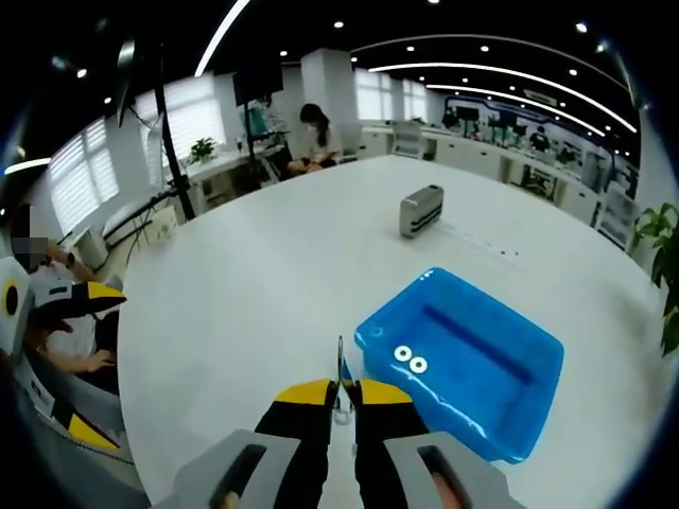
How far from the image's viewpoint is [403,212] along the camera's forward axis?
1.103 feet

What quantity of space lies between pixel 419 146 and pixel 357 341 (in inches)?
109.03

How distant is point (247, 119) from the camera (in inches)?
50.07

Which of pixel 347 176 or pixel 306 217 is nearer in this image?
pixel 306 217

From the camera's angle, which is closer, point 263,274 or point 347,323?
point 347,323

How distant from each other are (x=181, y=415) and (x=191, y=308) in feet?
0.522

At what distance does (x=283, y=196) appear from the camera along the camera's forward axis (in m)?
0.570

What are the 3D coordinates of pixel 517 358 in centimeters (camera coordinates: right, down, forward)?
(17.4, 8.7, 16.0)

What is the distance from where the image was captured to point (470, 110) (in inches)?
131.58

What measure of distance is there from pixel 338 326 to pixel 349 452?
0.130m

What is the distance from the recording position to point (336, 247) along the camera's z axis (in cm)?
35.1

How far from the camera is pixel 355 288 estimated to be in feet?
0.902

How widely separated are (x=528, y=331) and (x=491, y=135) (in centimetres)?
555.5

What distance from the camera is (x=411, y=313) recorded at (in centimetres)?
21.4

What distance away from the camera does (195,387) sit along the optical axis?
17.3cm

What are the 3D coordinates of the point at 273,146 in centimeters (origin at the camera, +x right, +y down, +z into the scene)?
(-68.2, -123.9, 191.0)

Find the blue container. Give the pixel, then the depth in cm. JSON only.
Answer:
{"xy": [467, 366], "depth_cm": 17.6}

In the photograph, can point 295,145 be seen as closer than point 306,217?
No
